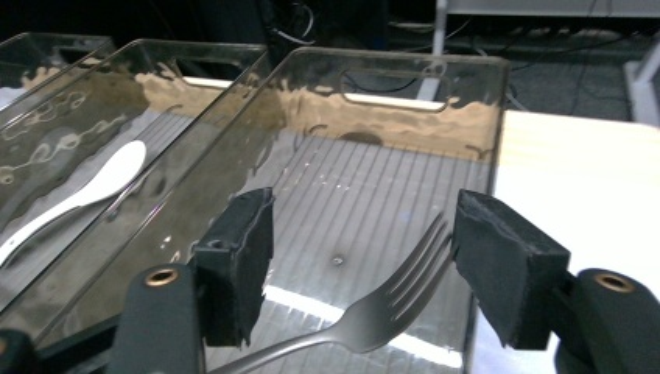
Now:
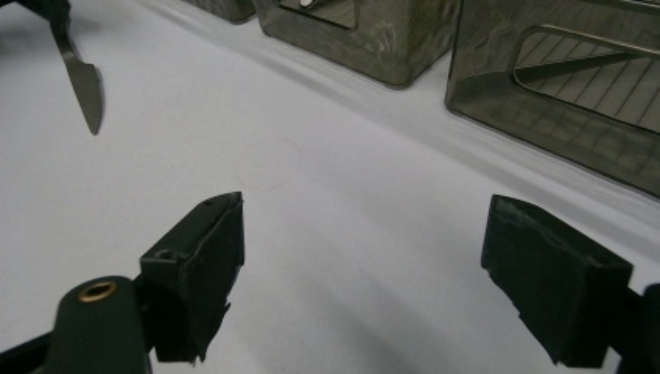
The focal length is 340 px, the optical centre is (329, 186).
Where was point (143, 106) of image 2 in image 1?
out of view
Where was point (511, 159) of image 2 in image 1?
out of view
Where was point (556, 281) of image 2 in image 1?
on the gripper
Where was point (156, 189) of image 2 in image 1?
out of view
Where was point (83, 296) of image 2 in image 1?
on the gripper
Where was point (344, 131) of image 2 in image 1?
out of view
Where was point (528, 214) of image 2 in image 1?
on the gripper
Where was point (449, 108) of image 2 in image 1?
out of view
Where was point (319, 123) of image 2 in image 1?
out of view
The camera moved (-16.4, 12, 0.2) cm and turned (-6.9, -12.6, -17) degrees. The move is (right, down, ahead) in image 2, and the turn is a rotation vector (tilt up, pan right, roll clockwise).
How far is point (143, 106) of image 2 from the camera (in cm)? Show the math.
Same point in image 1: out of view, so can't triangulate
Estimated depth ≈ 24.8 cm
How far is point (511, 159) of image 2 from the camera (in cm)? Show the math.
Same point in image 1: out of view, so can't triangulate
Estimated depth ≈ 17.4 cm
